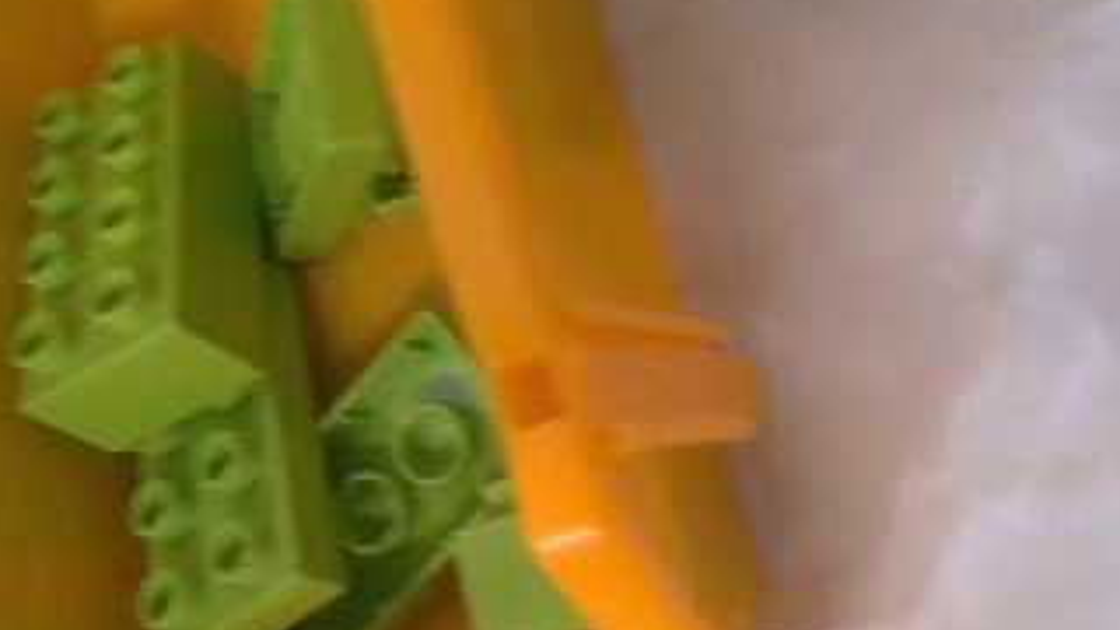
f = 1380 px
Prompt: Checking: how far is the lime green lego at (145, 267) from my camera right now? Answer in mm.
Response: ~209 mm.

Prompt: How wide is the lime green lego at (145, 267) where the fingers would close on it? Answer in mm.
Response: ~36 mm.

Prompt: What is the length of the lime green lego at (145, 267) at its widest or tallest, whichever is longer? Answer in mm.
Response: ~67 mm.

